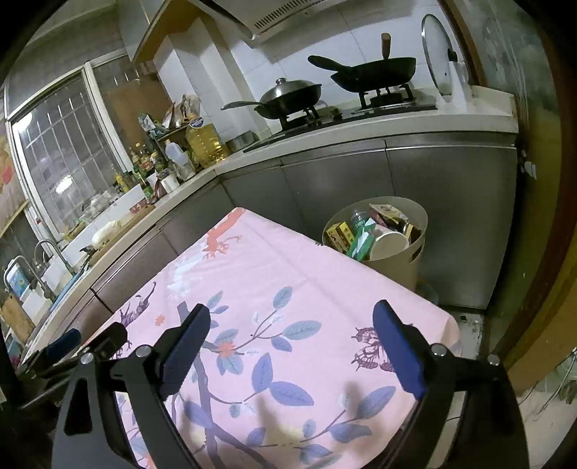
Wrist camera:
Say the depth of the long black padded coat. not in frame
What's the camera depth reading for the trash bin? 39.7 centimeters
